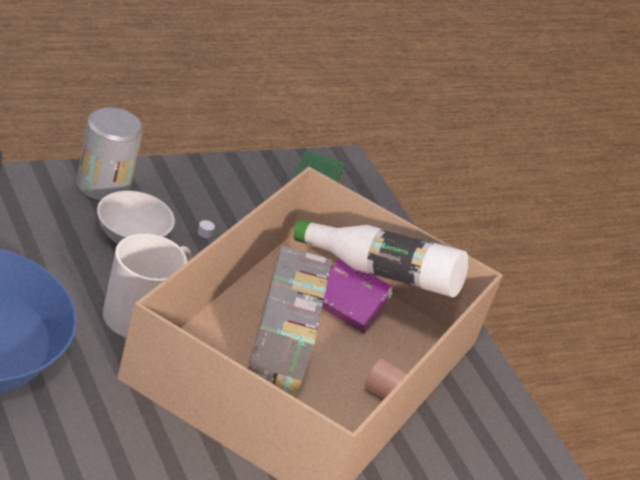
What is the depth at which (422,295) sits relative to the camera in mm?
2111

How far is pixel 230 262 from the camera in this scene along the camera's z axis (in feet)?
6.632

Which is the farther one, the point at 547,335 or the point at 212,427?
the point at 547,335

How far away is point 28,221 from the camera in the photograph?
6.806ft

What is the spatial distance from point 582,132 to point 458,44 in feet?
1.593

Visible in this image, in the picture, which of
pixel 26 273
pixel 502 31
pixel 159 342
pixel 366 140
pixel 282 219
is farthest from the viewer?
pixel 502 31

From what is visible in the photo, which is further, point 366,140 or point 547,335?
point 366,140

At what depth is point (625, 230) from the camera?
13.598 feet

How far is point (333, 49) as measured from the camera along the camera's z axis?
14.765 ft

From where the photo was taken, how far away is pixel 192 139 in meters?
3.979

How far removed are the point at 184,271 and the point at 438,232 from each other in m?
2.088

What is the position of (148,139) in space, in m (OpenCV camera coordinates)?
(-0.426, -0.250, 3.932)

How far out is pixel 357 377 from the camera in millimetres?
1991

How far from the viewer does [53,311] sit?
1.920 meters

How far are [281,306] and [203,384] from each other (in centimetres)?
15.4

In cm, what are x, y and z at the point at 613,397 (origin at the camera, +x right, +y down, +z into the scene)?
(66.6, 35.8, 359.5)

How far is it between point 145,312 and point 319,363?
27.8 cm
